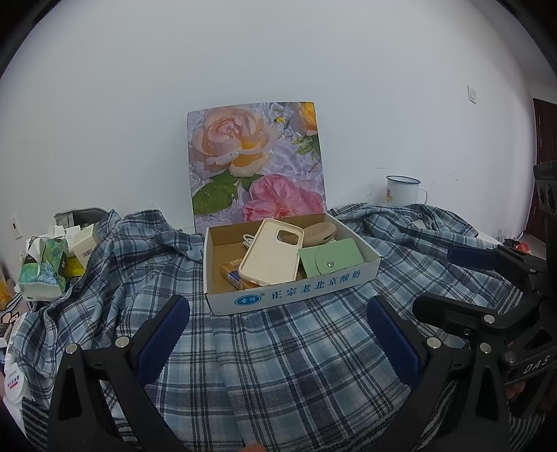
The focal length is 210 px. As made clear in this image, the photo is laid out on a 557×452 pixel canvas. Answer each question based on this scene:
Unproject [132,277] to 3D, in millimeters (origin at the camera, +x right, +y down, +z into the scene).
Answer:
(-249, 74, 297)

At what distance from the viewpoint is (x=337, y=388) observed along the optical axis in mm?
149

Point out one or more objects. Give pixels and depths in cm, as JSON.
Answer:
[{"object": "white enamel mug", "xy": [402, 189], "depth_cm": 49.5}, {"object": "blue plaid shirt", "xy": [278, 365], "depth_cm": 18.1}, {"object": "green snap pouch", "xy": [330, 257], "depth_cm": 30.4}, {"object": "shallow cardboard box", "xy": [296, 295], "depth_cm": 25.6}, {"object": "floral board", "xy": [256, 167], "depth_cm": 44.2}, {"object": "cream phone case", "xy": [271, 253], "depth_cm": 30.4}]

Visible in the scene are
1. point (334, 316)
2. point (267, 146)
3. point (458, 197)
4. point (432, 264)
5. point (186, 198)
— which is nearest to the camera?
point (334, 316)

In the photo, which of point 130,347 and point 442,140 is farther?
point 442,140

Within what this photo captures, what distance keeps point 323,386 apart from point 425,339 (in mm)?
131

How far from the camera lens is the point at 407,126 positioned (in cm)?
56.4

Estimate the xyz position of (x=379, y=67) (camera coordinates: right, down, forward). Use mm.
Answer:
(325, -536, 469)

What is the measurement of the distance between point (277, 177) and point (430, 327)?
0.396m

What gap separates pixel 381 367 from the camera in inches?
6.33

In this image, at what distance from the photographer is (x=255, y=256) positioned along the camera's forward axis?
29.3cm

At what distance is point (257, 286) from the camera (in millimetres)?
260

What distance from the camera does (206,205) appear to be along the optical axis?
1.439 ft

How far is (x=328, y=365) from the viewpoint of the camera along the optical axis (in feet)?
0.574

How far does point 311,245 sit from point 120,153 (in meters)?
0.516

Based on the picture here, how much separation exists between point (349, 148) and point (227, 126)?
0.345 metres

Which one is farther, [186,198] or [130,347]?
[186,198]

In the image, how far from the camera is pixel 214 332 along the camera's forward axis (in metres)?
0.217
